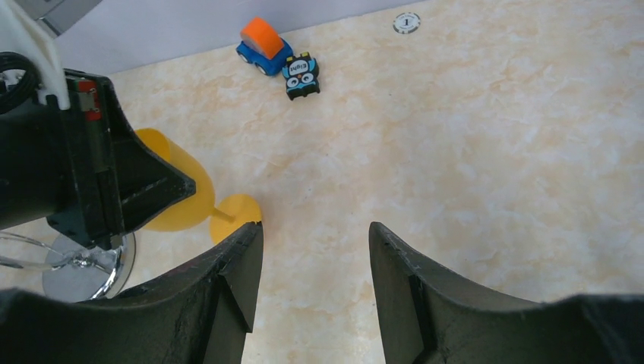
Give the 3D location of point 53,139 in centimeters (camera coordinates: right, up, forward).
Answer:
(-13.9, 2.3, 16.8)

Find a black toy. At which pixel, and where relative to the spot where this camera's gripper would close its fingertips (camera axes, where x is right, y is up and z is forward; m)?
(301,76), offset (-0.026, 0.182, 0.341)

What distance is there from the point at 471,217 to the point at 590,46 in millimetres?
274

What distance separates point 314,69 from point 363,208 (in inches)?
8.85

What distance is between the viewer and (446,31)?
0.475m

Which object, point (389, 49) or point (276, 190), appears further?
point (389, 49)

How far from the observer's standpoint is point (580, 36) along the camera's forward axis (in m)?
0.421

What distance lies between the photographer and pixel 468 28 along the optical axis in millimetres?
468

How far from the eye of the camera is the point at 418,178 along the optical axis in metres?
0.408

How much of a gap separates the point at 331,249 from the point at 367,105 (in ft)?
0.682

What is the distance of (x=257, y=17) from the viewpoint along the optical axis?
1.578 feet

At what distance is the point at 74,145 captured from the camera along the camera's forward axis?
6.45 inches

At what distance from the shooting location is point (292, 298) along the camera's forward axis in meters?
0.394

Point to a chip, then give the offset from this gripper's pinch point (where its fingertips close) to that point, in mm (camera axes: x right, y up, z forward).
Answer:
[406, 23], offset (133, 266, 348)

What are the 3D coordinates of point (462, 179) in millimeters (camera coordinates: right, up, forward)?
(168, 6, 394)

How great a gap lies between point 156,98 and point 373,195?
43.1 cm

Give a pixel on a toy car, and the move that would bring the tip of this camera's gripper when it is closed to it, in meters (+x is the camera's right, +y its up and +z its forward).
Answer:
[263, 44], offset (-0.081, 0.224, 0.326)

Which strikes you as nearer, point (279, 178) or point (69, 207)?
point (69, 207)

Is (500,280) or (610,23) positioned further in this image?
(610,23)

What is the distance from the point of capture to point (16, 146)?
15.5 centimetres
